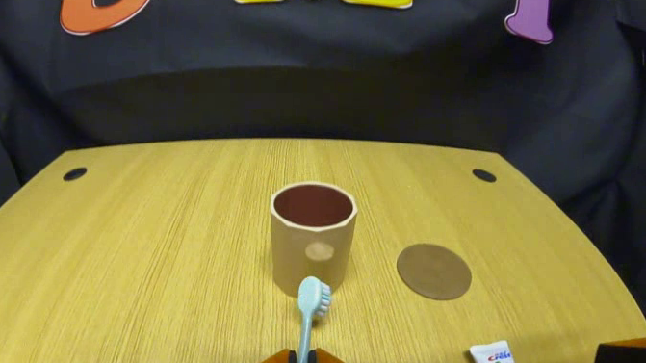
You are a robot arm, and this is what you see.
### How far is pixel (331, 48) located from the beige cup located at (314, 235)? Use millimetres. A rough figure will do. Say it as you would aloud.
Four hundred fifty-nine millimetres.

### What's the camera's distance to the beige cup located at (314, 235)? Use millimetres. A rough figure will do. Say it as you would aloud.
Two hundred fifteen millimetres.

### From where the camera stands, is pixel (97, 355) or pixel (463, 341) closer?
Pixel (97, 355).

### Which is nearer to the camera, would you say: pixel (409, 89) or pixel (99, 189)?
Pixel (99, 189).

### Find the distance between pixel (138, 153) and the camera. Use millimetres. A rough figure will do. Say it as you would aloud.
Five hundred twenty-four millimetres.

